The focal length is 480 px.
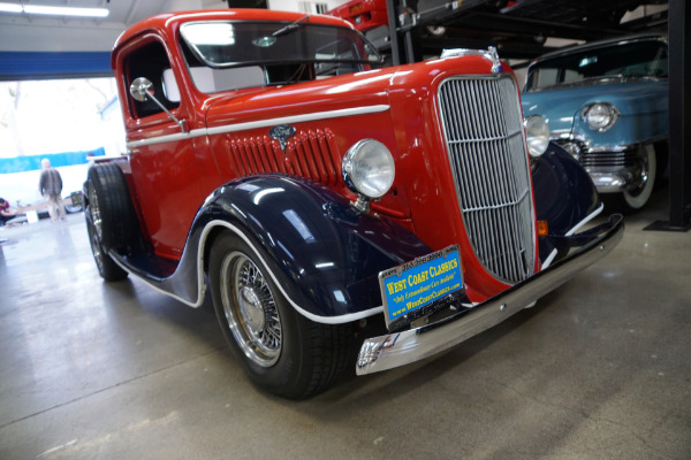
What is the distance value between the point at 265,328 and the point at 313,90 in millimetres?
1067

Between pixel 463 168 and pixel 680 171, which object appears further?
pixel 680 171

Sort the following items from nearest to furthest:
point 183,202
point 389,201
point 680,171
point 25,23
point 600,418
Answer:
point 600,418 → point 389,201 → point 183,202 → point 680,171 → point 25,23

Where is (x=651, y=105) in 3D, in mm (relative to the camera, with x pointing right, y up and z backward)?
(2613, 1068, -4102)

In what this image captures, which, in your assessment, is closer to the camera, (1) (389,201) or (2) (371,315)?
(2) (371,315)

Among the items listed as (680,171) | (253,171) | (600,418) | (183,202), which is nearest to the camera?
(600,418)

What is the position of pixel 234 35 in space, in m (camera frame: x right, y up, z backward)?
(-0.62, 1.09, -2.68)

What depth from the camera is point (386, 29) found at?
6.09m

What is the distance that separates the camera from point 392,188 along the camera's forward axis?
6.46 feet

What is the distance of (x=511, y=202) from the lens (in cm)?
208

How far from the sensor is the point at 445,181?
1835 mm

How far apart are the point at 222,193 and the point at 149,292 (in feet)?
7.30

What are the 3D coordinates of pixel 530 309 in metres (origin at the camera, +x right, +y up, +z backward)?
(0.99, -0.43, -2.58)

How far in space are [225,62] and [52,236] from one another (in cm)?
726

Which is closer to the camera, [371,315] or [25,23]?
[371,315]

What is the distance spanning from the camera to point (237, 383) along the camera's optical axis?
2.17 meters

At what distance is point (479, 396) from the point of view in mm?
1848

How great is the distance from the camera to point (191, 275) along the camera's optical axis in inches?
88.4

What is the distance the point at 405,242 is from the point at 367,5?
4.85 metres

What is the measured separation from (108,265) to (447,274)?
11.2 feet

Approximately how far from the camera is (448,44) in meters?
6.29

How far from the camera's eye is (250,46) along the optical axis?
2691 millimetres

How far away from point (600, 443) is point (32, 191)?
46.4 feet
